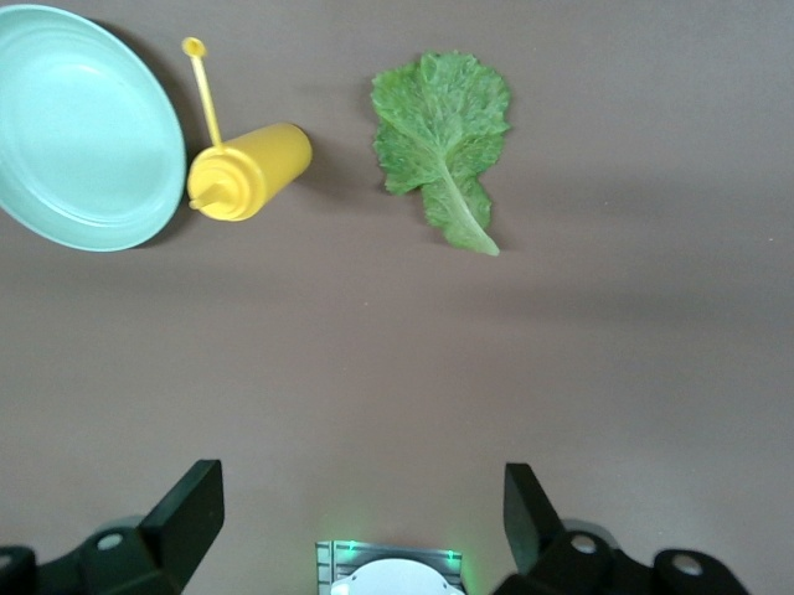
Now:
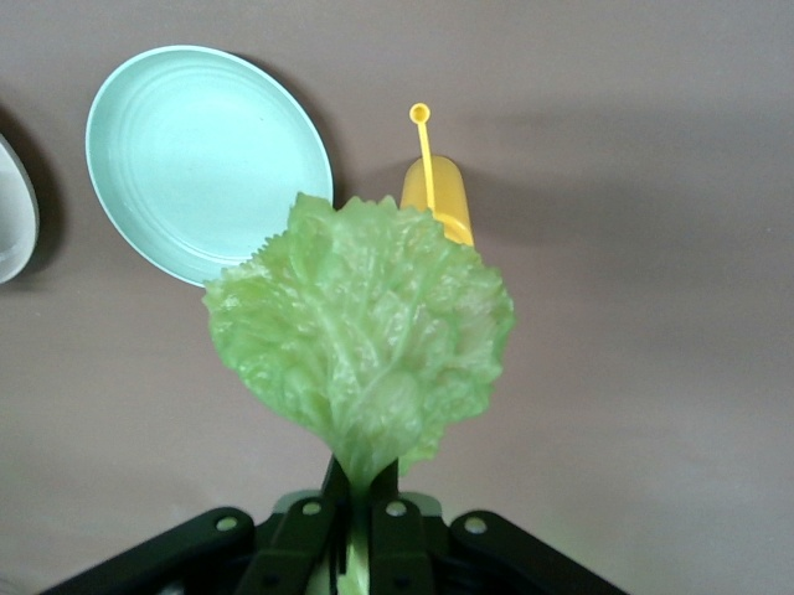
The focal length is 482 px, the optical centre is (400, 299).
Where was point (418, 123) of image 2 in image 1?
[193, 56]
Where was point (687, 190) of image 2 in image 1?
[522, 161]
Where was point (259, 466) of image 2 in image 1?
[146, 443]
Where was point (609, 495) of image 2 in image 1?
[493, 481]
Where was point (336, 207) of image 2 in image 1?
hidden
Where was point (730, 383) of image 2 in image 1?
[592, 361]
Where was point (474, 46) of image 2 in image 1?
[309, 20]
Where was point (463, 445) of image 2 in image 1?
[343, 423]
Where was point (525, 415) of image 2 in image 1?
[399, 392]
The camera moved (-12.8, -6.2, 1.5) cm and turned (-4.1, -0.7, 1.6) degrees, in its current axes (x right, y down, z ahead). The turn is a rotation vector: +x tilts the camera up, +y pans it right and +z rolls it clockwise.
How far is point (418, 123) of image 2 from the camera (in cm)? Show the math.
Match in image 1: (193, 56)
Lens distortion: small
Corrected for the turn = (193, 56) rotated by (4.1, 0.7, -1.6) degrees = (185, 19)
Disparity in x = 185 - 418 = -233 px
Pixels from centre = 185 - 400 = -215 px
Depth = (focal length · move right - pixels from centre · move ahead) / disparity = (482 · (-12.8) - (-215) · 1.5) / (-233) = (-6169.6 - (-322.5)) / (-233) = -5847.1 / (-233) = 25.1 cm
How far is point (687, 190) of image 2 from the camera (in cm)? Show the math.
Match in image 1: (522, 161)
Lens distortion: small
Corrected for the turn = (522, 161) rotated by (4.1, 0.7, -1.6) degrees = (527, 119)
Disparity in x = 527 - 687 = -160 px
Pixels from centre = 527 - 400 = 127 px
Depth = (focal length · move right - pixels from centre · move ahead) / disparity = (482 · (-12.8) - 127 · 1.5) / (-160) = (-6169.6 - 190.5) / (-160) = -6360.1 / (-160) = 39.8 cm
